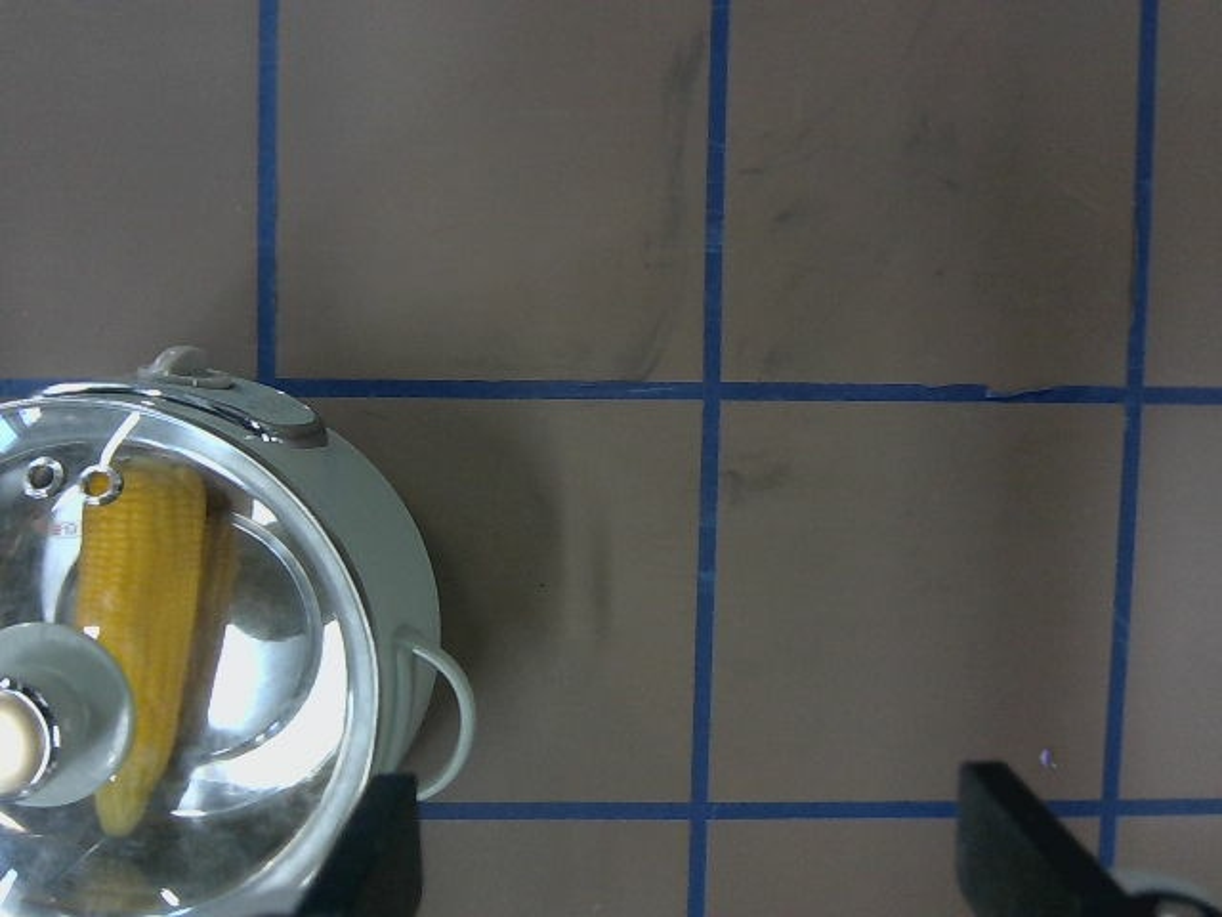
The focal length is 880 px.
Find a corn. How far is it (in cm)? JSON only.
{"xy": [142, 543], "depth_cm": 39.1}
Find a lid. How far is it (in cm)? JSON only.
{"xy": [188, 648], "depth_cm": 41.0}
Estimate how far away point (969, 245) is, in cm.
48.2
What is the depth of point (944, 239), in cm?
48.1
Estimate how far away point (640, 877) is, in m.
0.499
